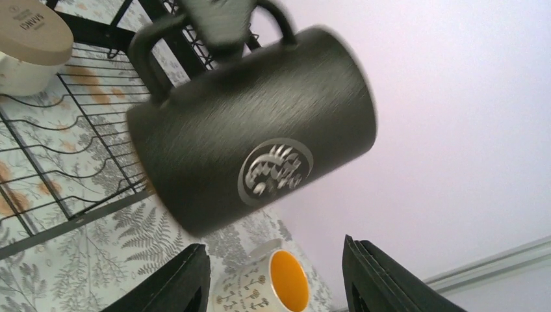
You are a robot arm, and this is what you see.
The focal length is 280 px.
From the gripper's point of view, is the black mug at most 1.5 centimeters off center from its aim line?
Answer:
No.
Would the gripper need to travel left to come in line with the cream ceramic mug at (264, 287), which stays still?
Answer:
Yes.
Which vertical direction in the image is the black mug at (260, 126) from the cream ceramic mug at (264, 287)? Answer up or down.
Answer:
Up.
Depth from the camera, the cream ceramic mug at (264, 287) as reference: is the black mug at (260, 126) closer or farther?
Answer:
Closer.
